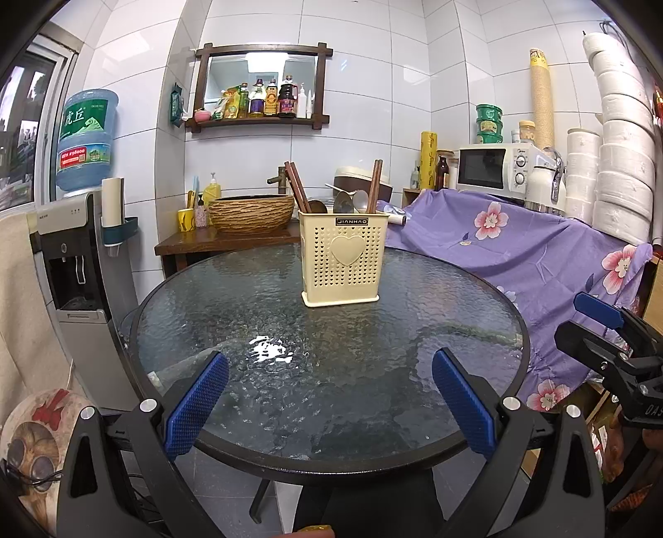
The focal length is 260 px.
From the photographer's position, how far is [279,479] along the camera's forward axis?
0.16 meters

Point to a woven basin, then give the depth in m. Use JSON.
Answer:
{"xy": [250, 213], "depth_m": 0.909}

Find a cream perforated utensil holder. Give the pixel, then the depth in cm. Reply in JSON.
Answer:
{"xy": [342, 259], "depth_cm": 40.6}

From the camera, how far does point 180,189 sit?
108.1 cm

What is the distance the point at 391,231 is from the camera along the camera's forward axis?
996 mm

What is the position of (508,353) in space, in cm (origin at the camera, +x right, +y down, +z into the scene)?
(26.0, 11.1, 29.6)

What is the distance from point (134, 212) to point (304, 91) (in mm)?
1069

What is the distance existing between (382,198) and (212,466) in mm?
1394

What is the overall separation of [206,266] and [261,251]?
7.55 inches

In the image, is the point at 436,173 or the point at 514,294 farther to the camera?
the point at 436,173

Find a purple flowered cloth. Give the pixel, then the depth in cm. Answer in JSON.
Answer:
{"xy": [518, 253], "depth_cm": 66.3}

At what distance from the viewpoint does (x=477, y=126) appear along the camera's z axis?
40.50 inches

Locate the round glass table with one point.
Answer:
(414, 339)

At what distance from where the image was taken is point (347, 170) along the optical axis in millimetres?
1169

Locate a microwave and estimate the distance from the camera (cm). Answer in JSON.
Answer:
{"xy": [493, 168], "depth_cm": 87.6}

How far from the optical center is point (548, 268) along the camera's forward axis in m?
0.56

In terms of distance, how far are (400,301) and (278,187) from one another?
998 millimetres

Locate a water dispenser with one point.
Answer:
(78, 265)

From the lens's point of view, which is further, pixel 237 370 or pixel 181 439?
pixel 237 370

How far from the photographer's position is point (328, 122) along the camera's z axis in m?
1.21

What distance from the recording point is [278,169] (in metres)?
1.19

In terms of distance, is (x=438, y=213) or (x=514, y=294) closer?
(x=514, y=294)

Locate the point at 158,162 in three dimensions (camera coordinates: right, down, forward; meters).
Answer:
(-0.709, -0.479, 0.787)
